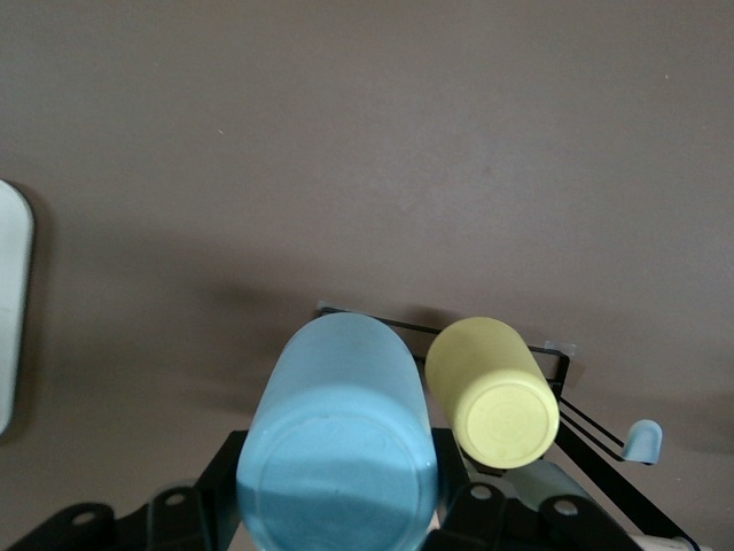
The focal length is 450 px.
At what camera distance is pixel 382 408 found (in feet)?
0.428

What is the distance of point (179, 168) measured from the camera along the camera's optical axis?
352 millimetres

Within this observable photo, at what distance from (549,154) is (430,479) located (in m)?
0.331

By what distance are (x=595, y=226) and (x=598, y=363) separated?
0.421 feet

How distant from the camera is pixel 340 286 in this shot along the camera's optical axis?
38.0 centimetres

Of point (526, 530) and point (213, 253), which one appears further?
point (213, 253)

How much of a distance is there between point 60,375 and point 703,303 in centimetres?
58.0

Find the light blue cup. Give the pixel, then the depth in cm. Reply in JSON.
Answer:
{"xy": [337, 442], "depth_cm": 12.8}

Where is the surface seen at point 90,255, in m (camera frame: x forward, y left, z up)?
(0.355, 0.226, 0.020)

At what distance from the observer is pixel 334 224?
372 mm

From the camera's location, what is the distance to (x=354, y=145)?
0.363 meters

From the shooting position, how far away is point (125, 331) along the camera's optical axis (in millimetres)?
367

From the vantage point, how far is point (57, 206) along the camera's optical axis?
1.138ft

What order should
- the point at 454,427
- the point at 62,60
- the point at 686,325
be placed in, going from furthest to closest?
the point at 686,325, the point at 62,60, the point at 454,427

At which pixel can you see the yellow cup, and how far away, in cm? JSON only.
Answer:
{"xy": [493, 392], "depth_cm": 23.3}

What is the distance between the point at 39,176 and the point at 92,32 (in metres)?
0.116

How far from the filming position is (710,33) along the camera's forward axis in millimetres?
378

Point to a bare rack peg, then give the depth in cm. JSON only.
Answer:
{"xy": [641, 439], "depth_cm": 26.1}

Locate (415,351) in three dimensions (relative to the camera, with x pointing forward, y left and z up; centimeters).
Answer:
(39.5, -4.0, -6.3)

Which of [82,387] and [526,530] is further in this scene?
[82,387]
